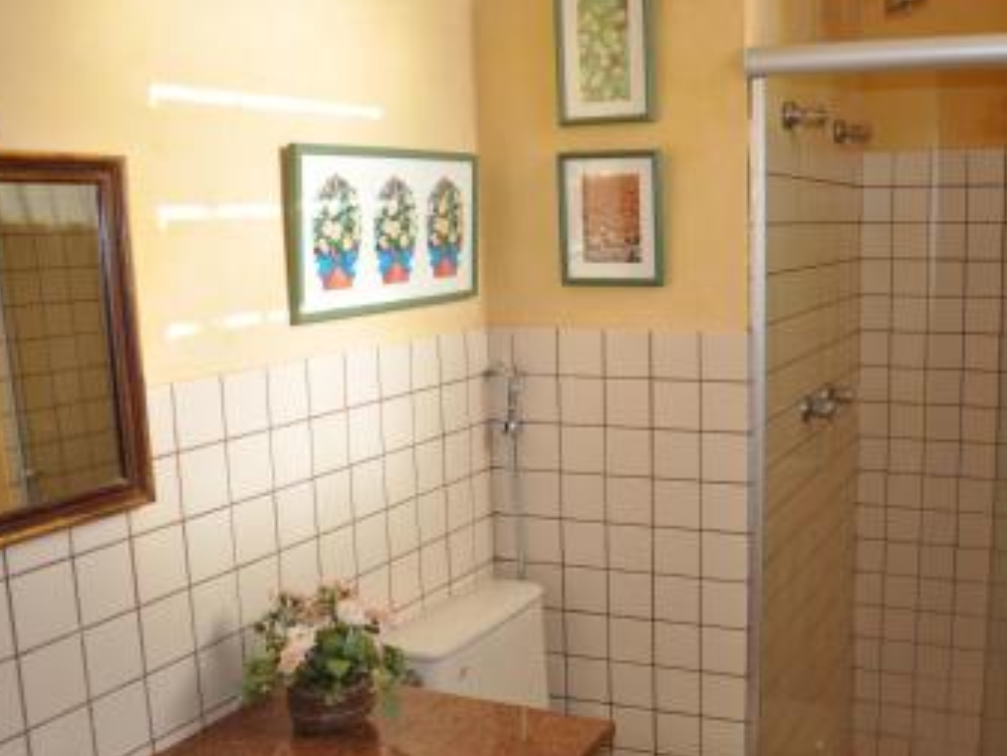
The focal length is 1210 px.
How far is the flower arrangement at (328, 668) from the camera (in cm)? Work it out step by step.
Edges: (245, 673), (413, 673)
Physical span ≈ 28.7 cm
Apparent span = 413 - 245 = 168 px
Distance from the camera = focal length · physical span / apparent span = 1210 · 28.7 / 168 = 206.7 cm
